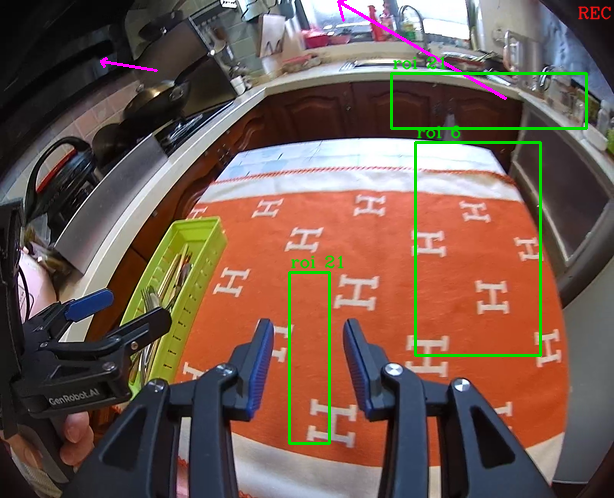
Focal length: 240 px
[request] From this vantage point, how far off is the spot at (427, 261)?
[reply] 10.5 inches
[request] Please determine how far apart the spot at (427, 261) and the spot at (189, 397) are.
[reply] 11.2 inches
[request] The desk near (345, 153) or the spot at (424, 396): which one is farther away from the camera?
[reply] the desk near (345, 153)
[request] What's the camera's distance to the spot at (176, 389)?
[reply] 2.6 inches
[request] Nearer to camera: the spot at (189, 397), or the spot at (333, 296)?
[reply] the spot at (189, 397)
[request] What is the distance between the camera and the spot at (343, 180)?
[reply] 15.6 inches
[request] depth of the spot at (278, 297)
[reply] 11.4 inches
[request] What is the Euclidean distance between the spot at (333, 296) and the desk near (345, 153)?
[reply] 13.2 inches
